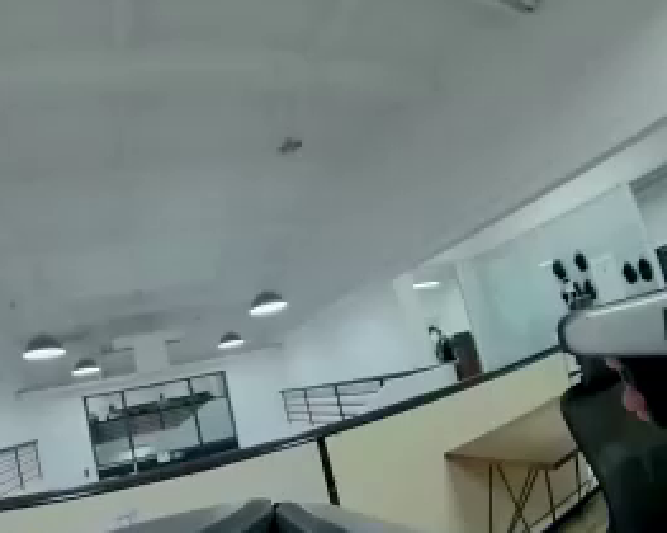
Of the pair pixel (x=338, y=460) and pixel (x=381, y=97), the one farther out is pixel (x=381, y=97).
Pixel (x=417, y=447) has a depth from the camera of 1.67m.
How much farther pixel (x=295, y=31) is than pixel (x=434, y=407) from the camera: 0.88m.
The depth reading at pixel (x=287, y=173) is 4.54m.
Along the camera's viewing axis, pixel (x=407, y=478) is 1.60m out.
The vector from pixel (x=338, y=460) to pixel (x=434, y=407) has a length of 0.57m.
